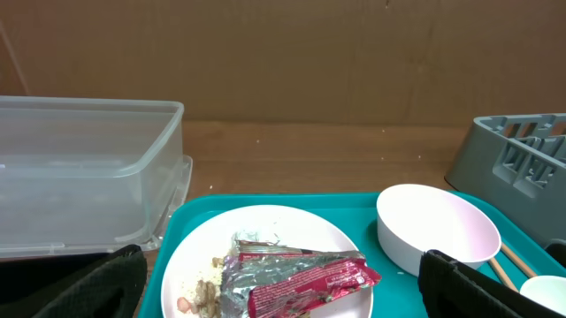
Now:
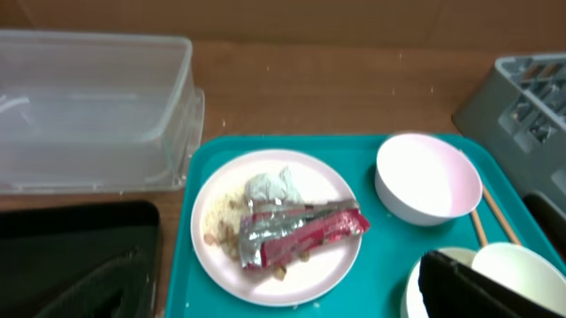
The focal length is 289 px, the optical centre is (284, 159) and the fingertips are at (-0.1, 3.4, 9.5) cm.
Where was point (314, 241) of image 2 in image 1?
[315, 296]
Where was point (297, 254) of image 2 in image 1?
[295, 314]
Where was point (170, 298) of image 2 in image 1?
out of view
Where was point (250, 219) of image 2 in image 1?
[236, 260]
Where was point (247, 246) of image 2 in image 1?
[230, 301]
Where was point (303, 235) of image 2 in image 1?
[302, 284]
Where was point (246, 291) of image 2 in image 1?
out of view
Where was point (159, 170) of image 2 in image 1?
[133, 229]
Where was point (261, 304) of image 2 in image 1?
out of view
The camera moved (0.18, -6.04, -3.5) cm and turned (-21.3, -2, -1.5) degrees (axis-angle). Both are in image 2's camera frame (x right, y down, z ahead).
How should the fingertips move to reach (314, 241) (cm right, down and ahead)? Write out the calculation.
Match in image 1: (315, 296)
Lens distortion: small
Without the rotation = (315, 296) rotated by (21.3, 2, 1.5) degrees = (320, 181)
Shift in y = 181 - 241 = -60 px
Pixels from centre = 181 - 159 = 22 px
Depth = (focal length * move down - pixels from centre * move ahead) / shift = (289 * (-6.04) - 22 * (-3.5)) / (-60) = (-1745.56 - (-77)) / (-60) = -1668.56 / (-60) = 27.8 cm
Right of the camera = (x - centre x) * depth / focal length = (314 - 284) * 27.8 / 289 = 2.9 cm
Down from the camera = (y - centre y) * depth / focal length = (241 - 159) * 27.8 / 289 = 7.9 cm
From the fingertips = (right, down, depth) - fingertips = (2.9, 7.9, 27.8) - (-0.1, 3.4, 9.5) = (3.0, 4.5, 18.3) cm
If I closed now, would that point be between the fingertips? no
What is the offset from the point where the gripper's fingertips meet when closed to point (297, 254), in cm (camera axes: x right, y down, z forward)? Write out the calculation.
Match in image 1: (295, 314)
Lens distortion: small
Without the rotation = (295, 314) rotated by (21.3, 2, 1.5) degrees = (301, 194)
Shift in y = 194 - 254 = -60 px
Pixels from centre = 194 - 159 = 35 px
Depth = (focal length * move down - pixels from centre * move ahead) / shift = (289 * (-6.04) - 35 * (-3.5)) / (-60) = (-1745.56 - (-122.5)) / (-60) = -1623.06 / (-60) = 27.1 cm
Right of the camera = (x - centre x) * depth / focal length = (297 - 284) * 27.1 / 289 = 1.2 cm
Down from the camera = (y - centre y) * depth / focal length = (254 - 159) * 27.1 / 289 = 8.9 cm
From the fingertips = (right, down, depth) - fingertips = (1.2, 8.9, 27.1) - (-0.1, 3.4, 9.5) = (1.3, 5.5, 17.6) cm
If I closed now, would that point be between the fingertips? no
